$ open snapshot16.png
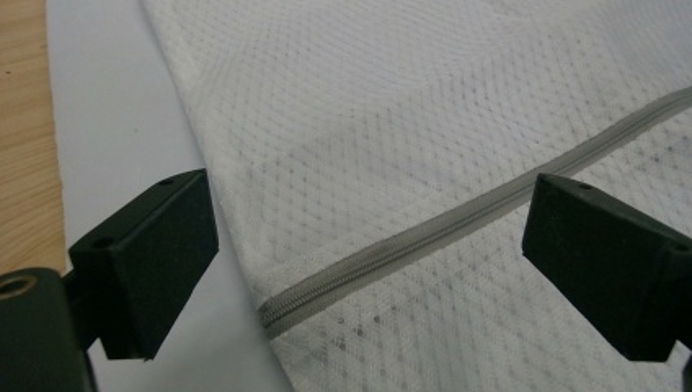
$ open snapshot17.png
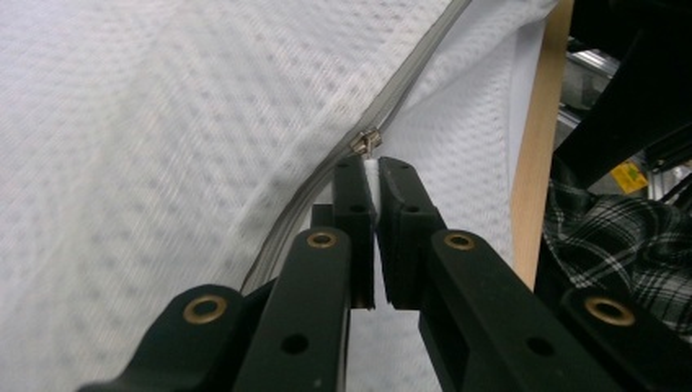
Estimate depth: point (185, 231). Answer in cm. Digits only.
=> 12
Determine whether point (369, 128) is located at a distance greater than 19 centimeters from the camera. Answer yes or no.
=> no
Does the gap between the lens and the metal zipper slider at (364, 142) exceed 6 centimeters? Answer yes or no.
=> yes
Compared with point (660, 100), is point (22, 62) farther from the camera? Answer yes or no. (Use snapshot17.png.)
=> no
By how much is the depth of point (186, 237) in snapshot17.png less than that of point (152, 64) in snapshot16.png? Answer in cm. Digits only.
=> 8
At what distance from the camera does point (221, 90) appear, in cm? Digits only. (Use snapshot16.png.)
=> 18
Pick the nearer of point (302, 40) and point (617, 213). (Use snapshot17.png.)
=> point (302, 40)
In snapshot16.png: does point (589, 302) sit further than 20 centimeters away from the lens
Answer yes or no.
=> no
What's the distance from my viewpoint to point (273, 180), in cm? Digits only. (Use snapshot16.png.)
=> 15
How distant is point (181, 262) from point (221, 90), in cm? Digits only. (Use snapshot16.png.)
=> 12
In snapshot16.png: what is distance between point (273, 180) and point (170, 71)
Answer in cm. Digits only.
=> 10
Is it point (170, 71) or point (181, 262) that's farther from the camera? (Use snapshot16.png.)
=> point (170, 71)
